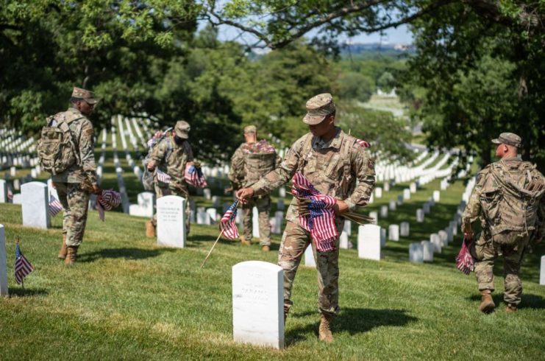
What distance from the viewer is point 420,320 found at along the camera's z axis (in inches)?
337

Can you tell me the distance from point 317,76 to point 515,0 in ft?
146

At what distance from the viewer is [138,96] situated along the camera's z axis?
23.6 meters

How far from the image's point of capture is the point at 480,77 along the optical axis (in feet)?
102

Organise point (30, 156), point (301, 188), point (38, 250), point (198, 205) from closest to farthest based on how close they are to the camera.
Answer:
point (301, 188) < point (38, 250) < point (198, 205) < point (30, 156)

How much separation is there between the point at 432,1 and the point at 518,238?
9.23 metres

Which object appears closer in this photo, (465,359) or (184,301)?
(465,359)

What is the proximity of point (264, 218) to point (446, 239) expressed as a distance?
838 cm

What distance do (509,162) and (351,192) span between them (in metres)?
2.74

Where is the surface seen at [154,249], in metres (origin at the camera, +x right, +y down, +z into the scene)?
(-1.93, 1.13, 11.97)

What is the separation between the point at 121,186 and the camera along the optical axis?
25.9 m

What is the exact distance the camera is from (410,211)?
28.0m

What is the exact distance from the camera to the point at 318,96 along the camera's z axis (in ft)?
23.1

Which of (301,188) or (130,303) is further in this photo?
(130,303)

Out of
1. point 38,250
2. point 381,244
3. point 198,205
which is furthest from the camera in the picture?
point 198,205

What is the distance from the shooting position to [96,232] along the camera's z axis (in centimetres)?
1365

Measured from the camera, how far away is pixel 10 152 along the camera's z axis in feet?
133

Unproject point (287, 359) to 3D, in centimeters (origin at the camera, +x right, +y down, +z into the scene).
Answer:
(13, 161, 659)

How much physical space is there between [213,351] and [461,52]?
618 inches

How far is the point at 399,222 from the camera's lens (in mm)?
25344

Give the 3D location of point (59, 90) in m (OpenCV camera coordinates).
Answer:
(-6.01, -2.52, 20.66)

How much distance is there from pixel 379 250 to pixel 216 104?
12.7m

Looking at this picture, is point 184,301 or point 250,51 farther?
point 250,51
